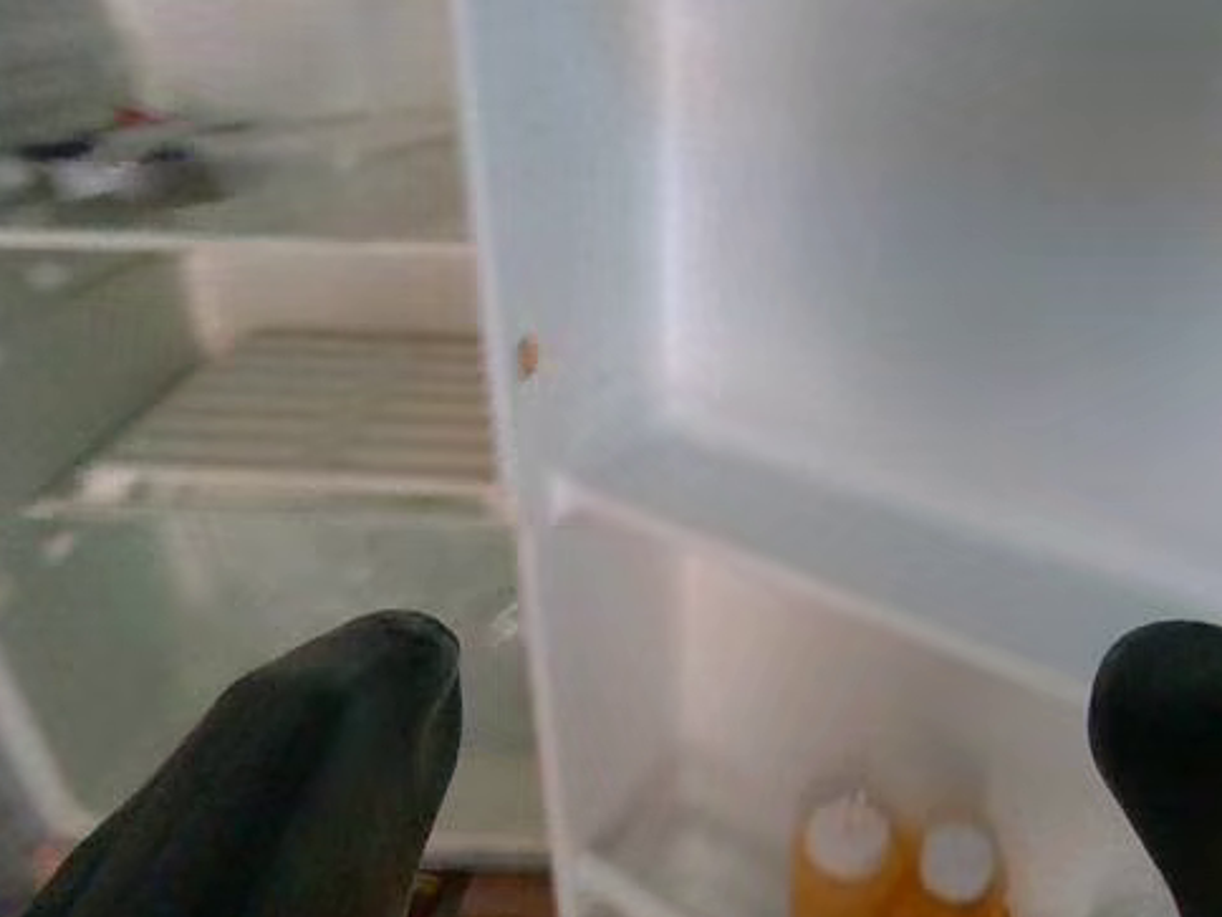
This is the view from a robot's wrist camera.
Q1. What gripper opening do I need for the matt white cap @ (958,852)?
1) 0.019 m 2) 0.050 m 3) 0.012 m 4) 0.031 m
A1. 4

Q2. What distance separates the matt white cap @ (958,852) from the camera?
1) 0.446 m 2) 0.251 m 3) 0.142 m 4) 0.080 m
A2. 1

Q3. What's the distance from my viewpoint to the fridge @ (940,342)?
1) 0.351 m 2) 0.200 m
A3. 1

